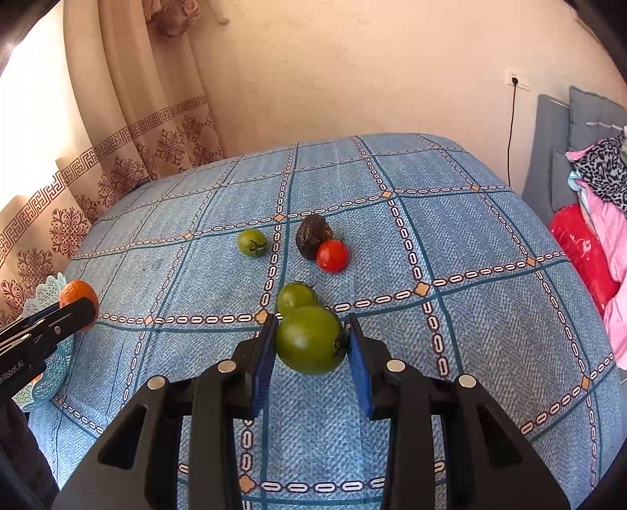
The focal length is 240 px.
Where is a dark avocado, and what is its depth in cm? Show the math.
Location: (312, 240)
Edges: (298, 251), (326, 220)
Apparent size = sqrt((326 - 298)**2 + (251 - 220)**2) = 42 px
Physical size ~ 3.6 cm
Depth = focal length * physical size / apparent size = 240 * 3.6 / 42 = 20.6 cm
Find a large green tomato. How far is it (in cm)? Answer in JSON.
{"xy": [310, 339], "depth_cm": 9.9}
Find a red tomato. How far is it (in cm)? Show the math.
Location: (332, 256)
Edges: (317, 251), (349, 261)
Apparent size = sqrt((349 - 317)**2 + (261 - 251)**2) = 34 px
Physical size ~ 2.8 cm
Depth = focal length * physical size / apparent size = 240 * 2.8 / 34 = 19.8 cm
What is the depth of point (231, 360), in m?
0.078
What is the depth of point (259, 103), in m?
0.910
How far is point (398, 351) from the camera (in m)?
0.142
